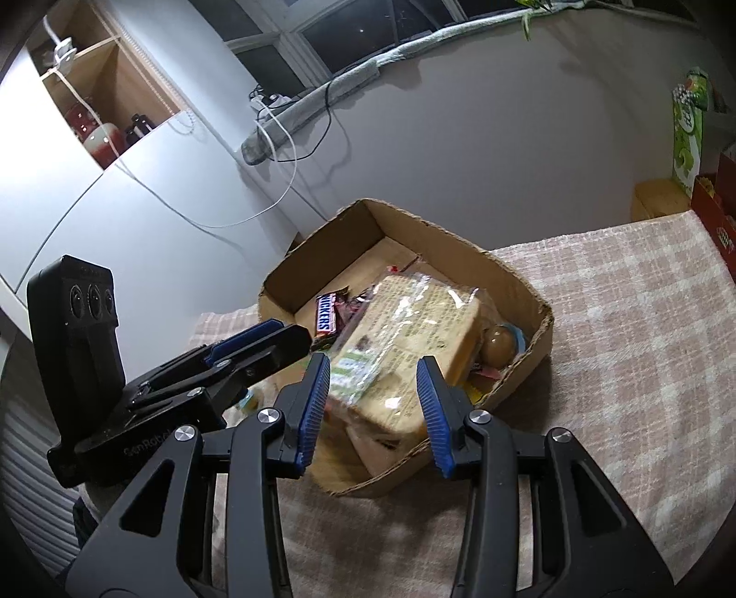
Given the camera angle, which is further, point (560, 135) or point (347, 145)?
point (347, 145)

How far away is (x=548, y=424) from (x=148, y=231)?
0.682m

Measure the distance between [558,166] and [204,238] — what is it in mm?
816

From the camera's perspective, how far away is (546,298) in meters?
0.194

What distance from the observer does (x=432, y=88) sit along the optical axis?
437 mm

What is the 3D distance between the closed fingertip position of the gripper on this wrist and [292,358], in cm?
3.9

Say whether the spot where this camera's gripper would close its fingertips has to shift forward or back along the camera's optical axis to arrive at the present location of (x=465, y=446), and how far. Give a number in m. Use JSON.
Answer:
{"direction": "back", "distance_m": 0.063}

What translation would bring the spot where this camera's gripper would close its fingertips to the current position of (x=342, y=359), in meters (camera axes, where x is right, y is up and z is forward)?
(-0.019, -0.010, 0.056)

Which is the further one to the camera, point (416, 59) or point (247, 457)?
point (416, 59)

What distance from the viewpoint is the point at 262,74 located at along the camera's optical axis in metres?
0.840

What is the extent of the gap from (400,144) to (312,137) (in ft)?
0.675

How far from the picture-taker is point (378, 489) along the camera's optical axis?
0.135 m

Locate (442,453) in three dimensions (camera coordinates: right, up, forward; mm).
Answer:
(21, -46, 69)

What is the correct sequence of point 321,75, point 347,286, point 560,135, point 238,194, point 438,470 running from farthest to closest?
point 321,75 > point 238,194 > point 560,135 > point 347,286 > point 438,470

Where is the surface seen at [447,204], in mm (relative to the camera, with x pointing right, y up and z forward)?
(188, 208, 649)

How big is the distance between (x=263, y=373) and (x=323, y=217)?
2.326ft

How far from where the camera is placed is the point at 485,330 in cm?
17.6

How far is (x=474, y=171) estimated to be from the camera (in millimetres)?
560

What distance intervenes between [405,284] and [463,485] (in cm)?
14.8

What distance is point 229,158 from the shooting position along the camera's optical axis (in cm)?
63.8

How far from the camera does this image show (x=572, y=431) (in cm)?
12.8

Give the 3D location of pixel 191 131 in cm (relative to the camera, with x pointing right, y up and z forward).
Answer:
(-45.3, 40.4, 53.1)

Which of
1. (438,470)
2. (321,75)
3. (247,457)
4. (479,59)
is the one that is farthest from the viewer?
(321,75)

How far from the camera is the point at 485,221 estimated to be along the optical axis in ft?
2.154

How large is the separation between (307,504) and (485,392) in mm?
172

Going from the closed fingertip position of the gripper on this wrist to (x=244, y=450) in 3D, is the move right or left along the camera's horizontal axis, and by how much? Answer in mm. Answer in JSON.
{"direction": "left", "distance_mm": 34}

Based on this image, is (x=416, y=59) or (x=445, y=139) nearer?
(x=416, y=59)
